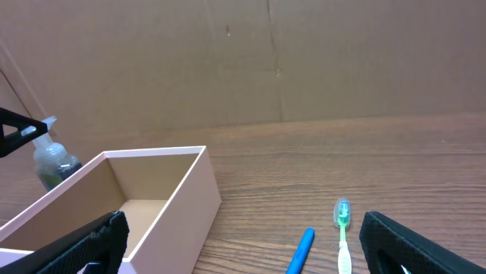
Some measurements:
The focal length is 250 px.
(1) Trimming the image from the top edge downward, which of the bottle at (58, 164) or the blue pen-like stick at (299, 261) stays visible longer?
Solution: the blue pen-like stick
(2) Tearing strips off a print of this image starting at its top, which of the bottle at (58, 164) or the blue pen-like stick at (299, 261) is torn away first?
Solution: the bottle
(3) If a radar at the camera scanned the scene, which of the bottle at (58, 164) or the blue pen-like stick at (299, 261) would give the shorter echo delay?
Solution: the blue pen-like stick
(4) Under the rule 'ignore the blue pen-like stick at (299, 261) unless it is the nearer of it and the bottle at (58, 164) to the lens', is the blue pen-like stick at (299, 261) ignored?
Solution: no
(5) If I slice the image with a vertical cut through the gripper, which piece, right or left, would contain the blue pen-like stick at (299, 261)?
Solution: right
